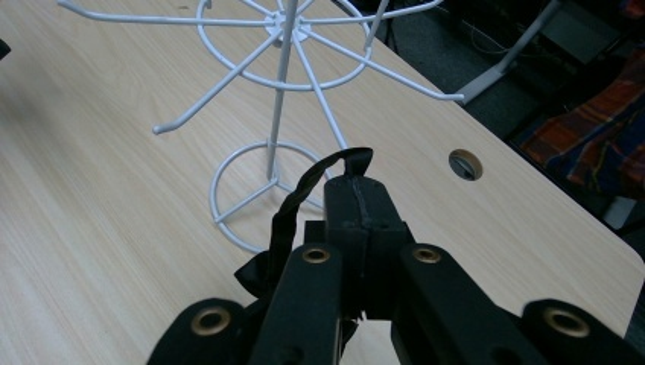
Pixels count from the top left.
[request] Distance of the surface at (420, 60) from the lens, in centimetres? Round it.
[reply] 151 cm
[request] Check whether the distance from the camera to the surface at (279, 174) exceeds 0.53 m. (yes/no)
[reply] no
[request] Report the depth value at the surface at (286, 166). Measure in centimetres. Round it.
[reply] 38 cm
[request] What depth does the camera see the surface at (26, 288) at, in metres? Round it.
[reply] 0.28 m
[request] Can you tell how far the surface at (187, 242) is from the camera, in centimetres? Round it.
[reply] 32 cm
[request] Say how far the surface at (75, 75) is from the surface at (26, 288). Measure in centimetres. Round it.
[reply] 25 cm
